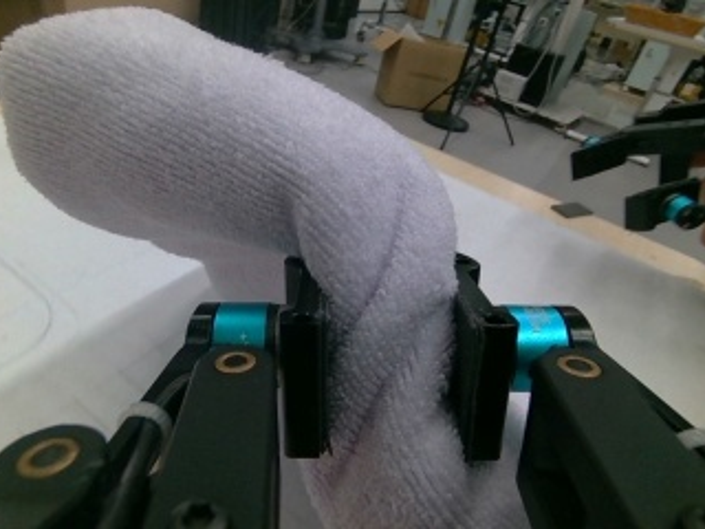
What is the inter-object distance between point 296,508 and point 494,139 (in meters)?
2.72

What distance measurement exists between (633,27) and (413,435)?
10.488ft

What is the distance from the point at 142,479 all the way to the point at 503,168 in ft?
8.03

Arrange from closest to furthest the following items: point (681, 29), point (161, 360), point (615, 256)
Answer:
point (161, 360), point (615, 256), point (681, 29)

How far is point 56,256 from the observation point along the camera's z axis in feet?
0.78

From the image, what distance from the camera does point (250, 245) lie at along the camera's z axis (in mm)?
94

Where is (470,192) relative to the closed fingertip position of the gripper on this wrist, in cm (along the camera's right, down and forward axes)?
(9.8, -7.0, 30.7)

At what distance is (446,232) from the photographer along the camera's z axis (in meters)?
0.09

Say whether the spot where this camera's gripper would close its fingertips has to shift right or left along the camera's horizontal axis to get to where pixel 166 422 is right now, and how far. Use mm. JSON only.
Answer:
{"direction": "left", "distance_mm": 30}

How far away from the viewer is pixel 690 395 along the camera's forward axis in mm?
267

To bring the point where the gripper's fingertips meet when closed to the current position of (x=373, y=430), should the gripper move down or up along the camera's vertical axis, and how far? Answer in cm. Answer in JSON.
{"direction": "down", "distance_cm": 2.1}

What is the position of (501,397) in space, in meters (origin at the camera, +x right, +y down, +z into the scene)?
(0.023, 0.021, 0.076)

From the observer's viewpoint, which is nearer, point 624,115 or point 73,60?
point 73,60

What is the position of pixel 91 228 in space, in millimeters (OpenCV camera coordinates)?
(-147, -20, 261)

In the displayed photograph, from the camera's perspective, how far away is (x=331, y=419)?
8.4 cm

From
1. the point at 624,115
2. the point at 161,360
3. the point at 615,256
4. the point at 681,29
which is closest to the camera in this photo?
the point at 161,360

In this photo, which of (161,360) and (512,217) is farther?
(512,217)

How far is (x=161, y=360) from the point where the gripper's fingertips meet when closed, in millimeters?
127

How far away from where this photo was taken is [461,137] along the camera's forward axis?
2.56 meters

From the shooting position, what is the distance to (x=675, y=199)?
27.5 cm

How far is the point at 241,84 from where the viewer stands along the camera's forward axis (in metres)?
0.08

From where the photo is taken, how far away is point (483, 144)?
2551mm

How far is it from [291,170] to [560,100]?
3914 millimetres

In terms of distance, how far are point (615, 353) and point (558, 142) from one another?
9.606 feet

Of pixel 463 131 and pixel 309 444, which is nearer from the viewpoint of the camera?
pixel 309 444

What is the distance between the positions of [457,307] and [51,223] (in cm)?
25.4

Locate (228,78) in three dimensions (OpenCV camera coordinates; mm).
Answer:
(-22, -33, 84)
